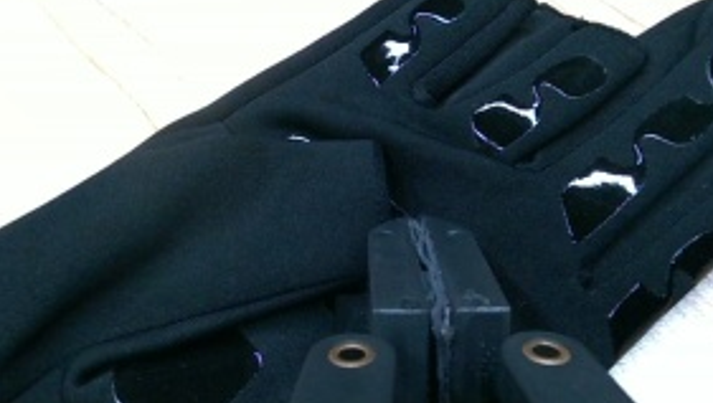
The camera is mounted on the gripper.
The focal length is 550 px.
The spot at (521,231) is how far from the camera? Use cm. ~9.6 cm
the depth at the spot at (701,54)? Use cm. ~12.0 cm
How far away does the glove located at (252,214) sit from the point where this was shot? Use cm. ~10.0 cm
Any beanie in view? No
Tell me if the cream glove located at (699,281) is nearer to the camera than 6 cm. Not in the image
